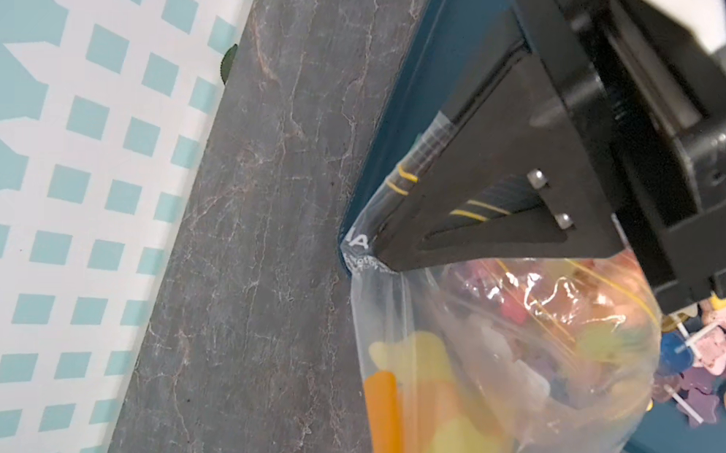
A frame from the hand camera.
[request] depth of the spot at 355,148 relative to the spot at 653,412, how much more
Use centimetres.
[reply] 16.5
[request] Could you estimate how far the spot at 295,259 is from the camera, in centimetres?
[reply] 45.3
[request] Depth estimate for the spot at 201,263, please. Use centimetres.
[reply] 52.1
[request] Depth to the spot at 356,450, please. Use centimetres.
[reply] 38.7
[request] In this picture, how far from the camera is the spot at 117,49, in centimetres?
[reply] 50.5
